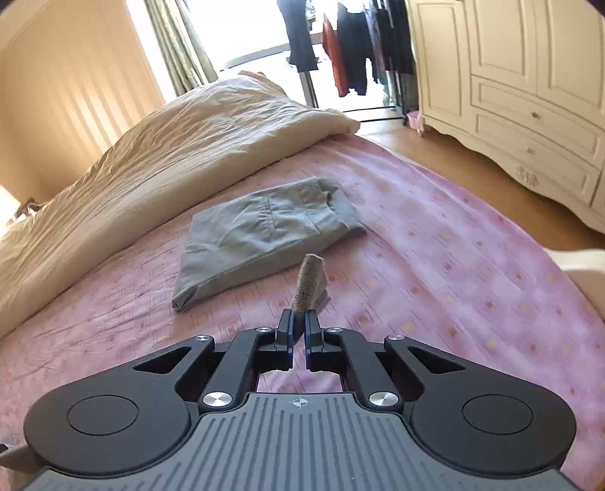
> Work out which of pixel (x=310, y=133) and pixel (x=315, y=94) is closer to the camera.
pixel (x=310, y=133)
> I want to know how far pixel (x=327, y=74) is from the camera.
1.97 m
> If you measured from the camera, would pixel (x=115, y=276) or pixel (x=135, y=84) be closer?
pixel (x=115, y=276)
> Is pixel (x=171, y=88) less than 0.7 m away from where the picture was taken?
no
